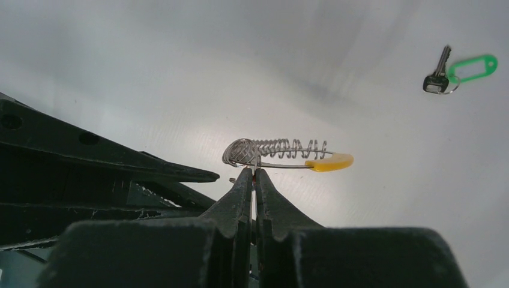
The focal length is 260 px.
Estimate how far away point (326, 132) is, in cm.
34.5
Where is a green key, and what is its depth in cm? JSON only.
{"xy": [478, 67], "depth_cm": 28.4}
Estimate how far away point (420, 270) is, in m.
0.030
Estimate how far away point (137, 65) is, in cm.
38.2
